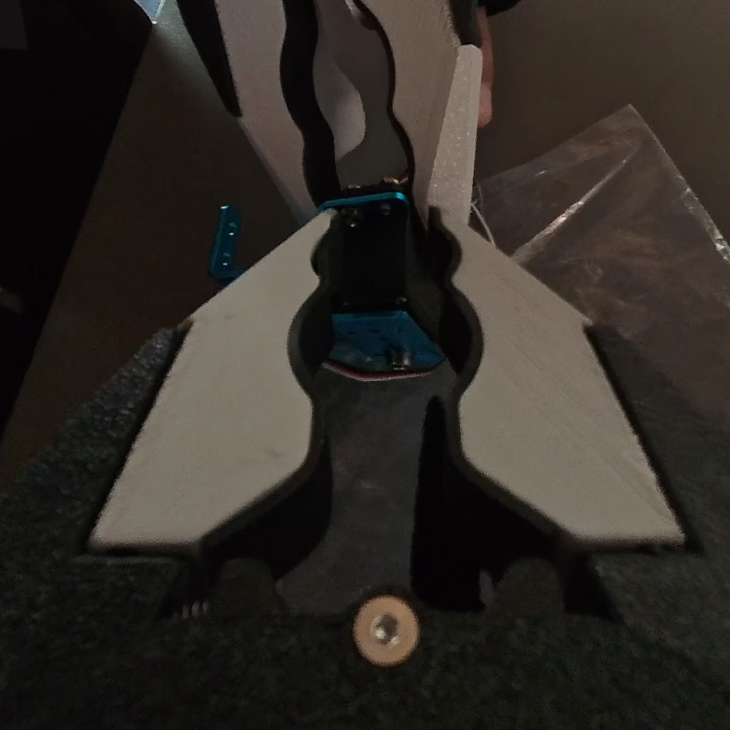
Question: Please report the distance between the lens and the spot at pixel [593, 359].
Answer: Close to 0.086 m.

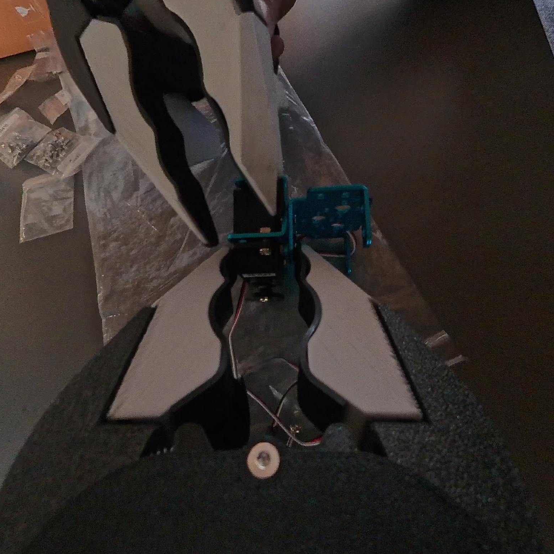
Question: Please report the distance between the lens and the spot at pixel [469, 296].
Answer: Close to 0.158 m.

